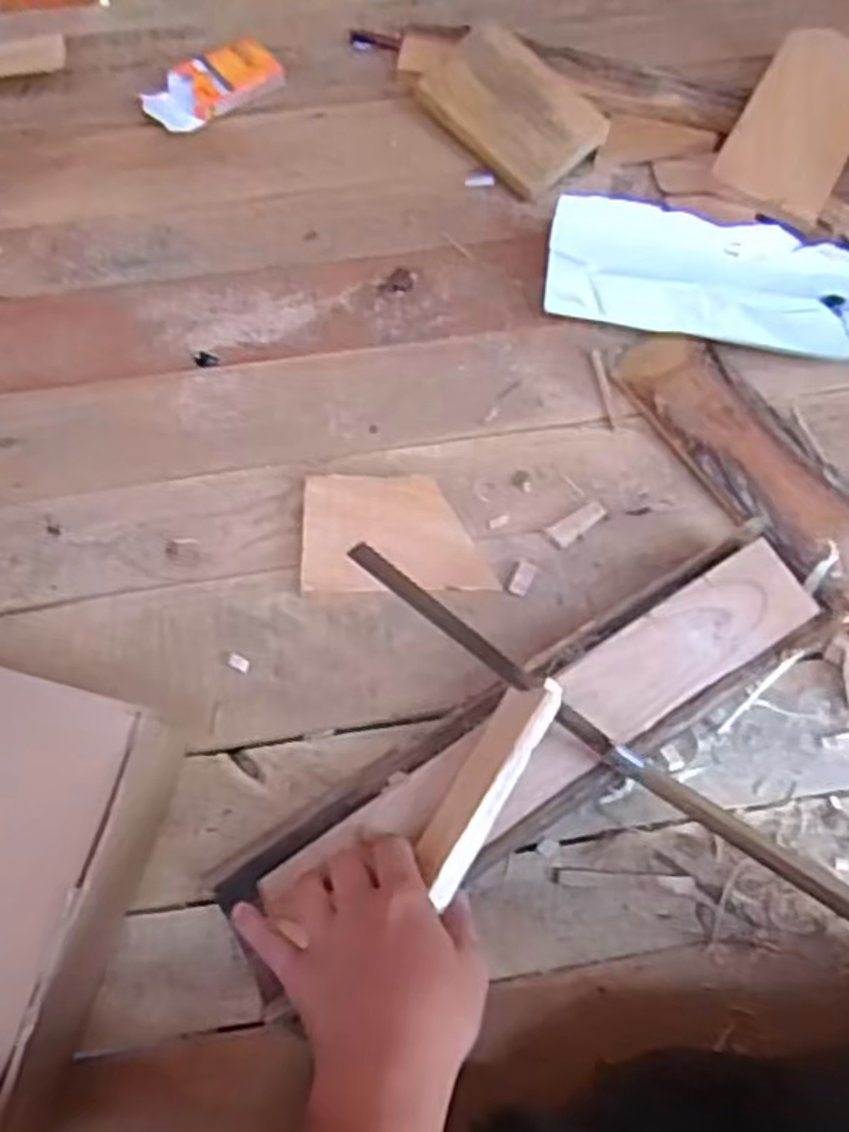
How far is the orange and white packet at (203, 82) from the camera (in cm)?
83.8
